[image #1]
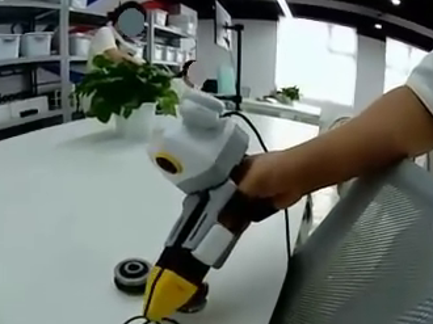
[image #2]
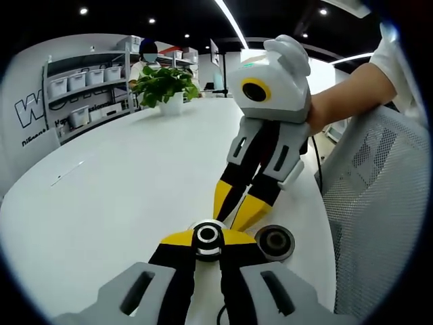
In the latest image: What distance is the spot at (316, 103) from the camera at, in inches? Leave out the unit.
5.4
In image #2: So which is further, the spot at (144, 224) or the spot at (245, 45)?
spot at (245, 45)
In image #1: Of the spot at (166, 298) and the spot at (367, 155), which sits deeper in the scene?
spot at (367, 155)
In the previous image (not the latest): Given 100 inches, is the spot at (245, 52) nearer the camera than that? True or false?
False.
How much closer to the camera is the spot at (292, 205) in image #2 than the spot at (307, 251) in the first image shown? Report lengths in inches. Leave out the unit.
6.8
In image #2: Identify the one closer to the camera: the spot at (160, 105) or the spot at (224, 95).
spot at (160, 105)
